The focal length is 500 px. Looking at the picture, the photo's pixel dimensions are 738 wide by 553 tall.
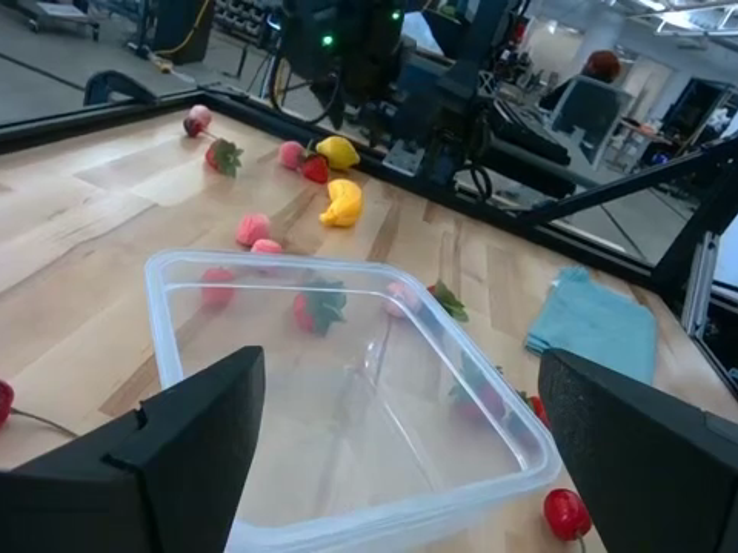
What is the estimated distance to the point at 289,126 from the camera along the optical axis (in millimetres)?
731

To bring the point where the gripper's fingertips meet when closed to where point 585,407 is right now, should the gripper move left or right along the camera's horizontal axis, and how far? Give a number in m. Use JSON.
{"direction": "right", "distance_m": 0.031}

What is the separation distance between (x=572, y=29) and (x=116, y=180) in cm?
389.2

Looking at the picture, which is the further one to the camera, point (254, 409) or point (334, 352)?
point (334, 352)

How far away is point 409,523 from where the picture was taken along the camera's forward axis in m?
0.174

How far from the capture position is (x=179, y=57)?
3.537m

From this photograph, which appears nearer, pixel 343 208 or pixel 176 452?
pixel 176 452

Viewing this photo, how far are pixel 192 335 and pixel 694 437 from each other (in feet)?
0.832

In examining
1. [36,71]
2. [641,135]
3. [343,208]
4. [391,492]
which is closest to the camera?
[391,492]

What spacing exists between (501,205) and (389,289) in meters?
0.422

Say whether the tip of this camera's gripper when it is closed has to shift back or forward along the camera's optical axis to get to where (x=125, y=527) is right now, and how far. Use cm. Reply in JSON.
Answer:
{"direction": "back", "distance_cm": 5.6}

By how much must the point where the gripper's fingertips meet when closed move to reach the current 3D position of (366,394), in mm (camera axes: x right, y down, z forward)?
(-10, 60, 230)

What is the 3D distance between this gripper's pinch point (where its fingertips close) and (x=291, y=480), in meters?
0.190

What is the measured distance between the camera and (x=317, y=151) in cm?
67.4

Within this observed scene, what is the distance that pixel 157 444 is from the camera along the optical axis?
6.2 centimetres

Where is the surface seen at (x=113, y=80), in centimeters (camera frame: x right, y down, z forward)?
(-31.5, -24.1, 60.3)

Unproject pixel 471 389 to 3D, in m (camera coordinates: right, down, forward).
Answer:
(0.055, 0.061, 0.271)

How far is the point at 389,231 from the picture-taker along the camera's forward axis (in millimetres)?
570

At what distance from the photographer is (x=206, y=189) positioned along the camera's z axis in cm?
51.5

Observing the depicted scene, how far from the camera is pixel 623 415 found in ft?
0.259

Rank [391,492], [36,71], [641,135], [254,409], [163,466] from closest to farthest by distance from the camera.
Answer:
1. [163,466]
2. [254,409]
3. [391,492]
4. [36,71]
5. [641,135]

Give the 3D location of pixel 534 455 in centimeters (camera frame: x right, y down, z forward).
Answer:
(7.7, 8.3, 23.2)

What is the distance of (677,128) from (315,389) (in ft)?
13.302

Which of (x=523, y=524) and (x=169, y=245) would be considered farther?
(x=169, y=245)

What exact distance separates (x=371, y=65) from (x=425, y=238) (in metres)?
0.200

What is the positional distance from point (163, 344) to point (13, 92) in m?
2.847

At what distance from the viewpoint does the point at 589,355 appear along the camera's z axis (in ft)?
1.551
